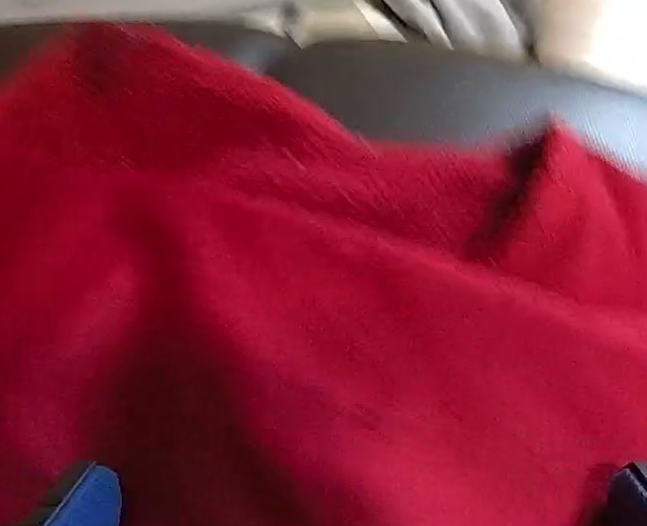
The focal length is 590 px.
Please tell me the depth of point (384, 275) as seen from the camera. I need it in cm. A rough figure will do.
13 centimetres.
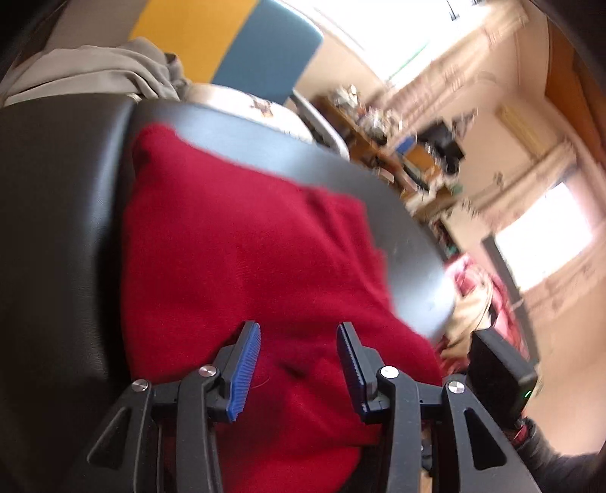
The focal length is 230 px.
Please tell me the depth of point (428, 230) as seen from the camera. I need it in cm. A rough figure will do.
250 centimetres.
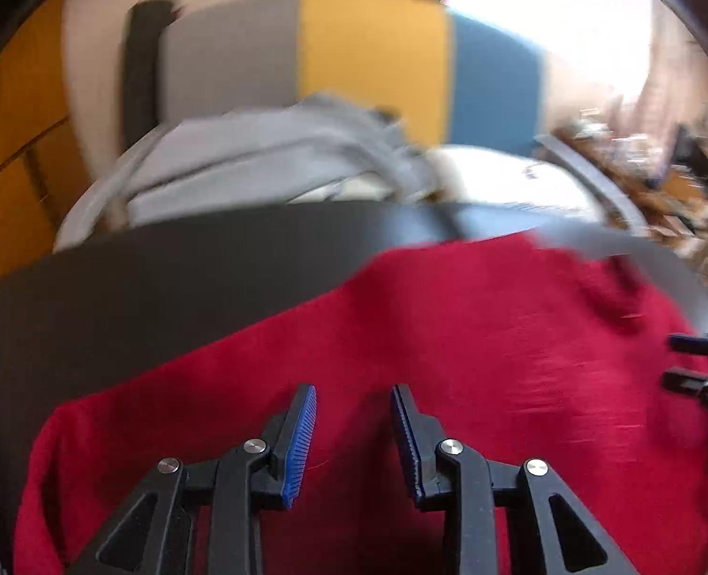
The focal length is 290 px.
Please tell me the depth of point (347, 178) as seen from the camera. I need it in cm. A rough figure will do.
51 centimetres.
